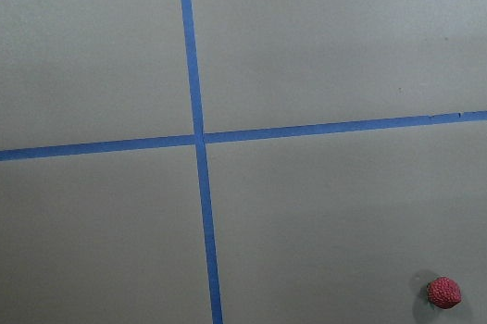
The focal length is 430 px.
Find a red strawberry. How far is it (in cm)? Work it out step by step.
Location: (443, 290)
Edge pixels: (429, 300), (458, 286)
Size in the image = sqrt((458 - 429)^2 + (300 - 286)^2) = 32 px
Actual size ≈ 3.1 cm
Depth = focal length * actual size / size in the image = 430 * 3.1 / 32 = 41.7 cm
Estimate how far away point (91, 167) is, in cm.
42.0
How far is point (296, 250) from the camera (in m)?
0.432
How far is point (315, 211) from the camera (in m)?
0.433
